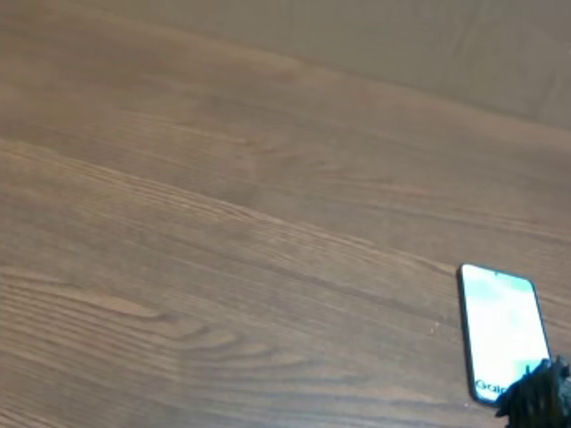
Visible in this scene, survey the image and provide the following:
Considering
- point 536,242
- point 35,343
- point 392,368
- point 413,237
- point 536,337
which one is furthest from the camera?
point 536,242

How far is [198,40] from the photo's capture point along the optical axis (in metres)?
0.851

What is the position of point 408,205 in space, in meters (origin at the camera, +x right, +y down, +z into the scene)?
(0.141, -0.010, 0.655)

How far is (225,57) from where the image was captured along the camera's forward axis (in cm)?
82.7

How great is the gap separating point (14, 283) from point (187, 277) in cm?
15.5

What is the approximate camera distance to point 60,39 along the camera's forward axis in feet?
2.531

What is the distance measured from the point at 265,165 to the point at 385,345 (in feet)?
0.848

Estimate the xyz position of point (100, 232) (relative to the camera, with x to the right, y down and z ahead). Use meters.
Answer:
(-0.184, 0.018, 0.520)

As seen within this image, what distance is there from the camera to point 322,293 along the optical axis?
1.733 ft

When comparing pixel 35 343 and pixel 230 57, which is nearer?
pixel 35 343

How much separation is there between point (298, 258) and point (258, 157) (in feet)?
0.535

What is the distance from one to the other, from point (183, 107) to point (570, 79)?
1.854 feet

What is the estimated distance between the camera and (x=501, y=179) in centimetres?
73.9

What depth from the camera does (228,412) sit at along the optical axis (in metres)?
0.419

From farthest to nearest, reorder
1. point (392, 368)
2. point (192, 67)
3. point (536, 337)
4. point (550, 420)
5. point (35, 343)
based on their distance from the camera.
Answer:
point (192, 67), point (536, 337), point (392, 368), point (35, 343), point (550, 420)

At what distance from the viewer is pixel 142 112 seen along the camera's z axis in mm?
680

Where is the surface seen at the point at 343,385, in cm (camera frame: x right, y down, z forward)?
(4.7, 14.3, 46.1)

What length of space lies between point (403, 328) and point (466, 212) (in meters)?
0.214

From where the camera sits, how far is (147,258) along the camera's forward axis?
0.509 metres

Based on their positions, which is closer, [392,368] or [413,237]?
[392,368]

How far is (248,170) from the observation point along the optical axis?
0.638 meters

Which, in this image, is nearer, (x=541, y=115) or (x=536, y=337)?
(x=536, y=337)

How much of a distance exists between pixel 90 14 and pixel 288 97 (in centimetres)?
36.5
